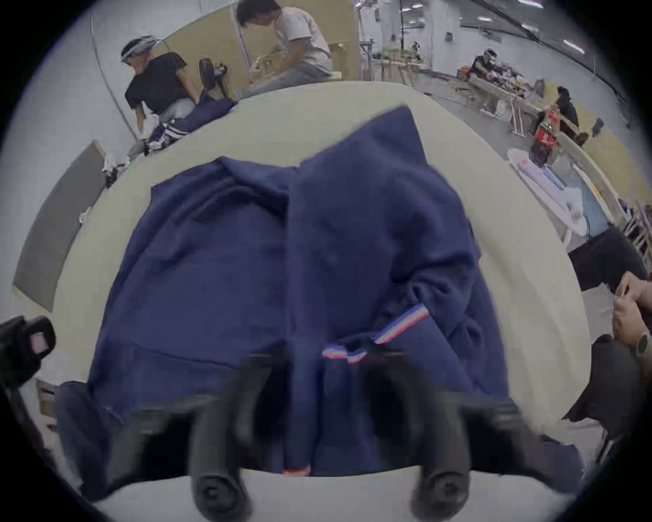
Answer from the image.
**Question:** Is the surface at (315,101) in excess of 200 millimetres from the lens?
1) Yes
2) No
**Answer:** 1

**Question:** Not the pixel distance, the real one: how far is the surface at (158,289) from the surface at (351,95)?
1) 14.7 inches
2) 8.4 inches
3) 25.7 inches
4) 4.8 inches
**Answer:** 3

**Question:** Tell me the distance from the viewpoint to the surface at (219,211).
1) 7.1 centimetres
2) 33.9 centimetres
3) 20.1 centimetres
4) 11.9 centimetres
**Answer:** 3

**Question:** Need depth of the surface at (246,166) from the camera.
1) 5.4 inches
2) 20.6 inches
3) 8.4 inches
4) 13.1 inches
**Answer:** 3

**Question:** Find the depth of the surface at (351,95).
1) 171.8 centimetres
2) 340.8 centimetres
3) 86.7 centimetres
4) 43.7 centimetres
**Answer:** 4

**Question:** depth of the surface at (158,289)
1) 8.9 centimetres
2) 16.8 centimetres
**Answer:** 2

